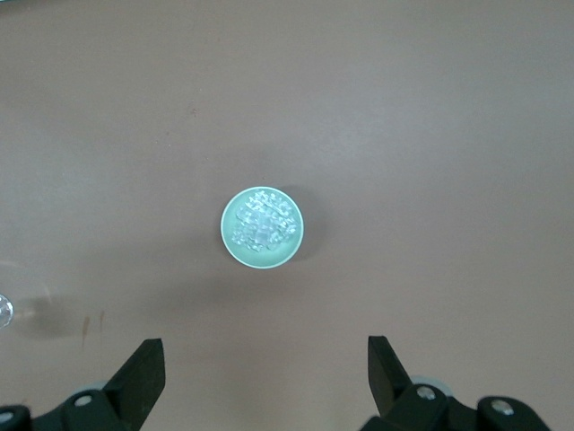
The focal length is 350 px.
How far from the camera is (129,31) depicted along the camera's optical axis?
58.8 centimetres

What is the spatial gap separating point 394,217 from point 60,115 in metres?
0.615

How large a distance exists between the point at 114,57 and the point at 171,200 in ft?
0.864

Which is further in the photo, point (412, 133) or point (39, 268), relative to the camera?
point (39, 268)

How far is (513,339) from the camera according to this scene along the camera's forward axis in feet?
2.044

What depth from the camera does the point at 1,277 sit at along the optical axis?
643 mm

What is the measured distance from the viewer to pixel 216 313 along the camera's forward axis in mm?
636

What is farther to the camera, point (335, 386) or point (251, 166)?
point (335, 386)

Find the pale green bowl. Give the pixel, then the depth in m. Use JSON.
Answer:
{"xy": [262, 229], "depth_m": 0.589}

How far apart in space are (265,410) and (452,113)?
63.5 centimetres

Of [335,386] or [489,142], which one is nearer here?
[489,142]

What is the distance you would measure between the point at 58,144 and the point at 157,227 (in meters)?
0.229

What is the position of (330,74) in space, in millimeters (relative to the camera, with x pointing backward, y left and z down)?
(-584, -70, -241)

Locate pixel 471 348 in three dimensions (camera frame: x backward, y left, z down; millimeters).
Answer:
(-627, -332, 240)

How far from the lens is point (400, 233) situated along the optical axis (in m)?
0.609

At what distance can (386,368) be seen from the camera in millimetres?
120

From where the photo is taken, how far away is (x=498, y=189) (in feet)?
1.952

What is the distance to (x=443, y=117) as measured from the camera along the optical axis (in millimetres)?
585
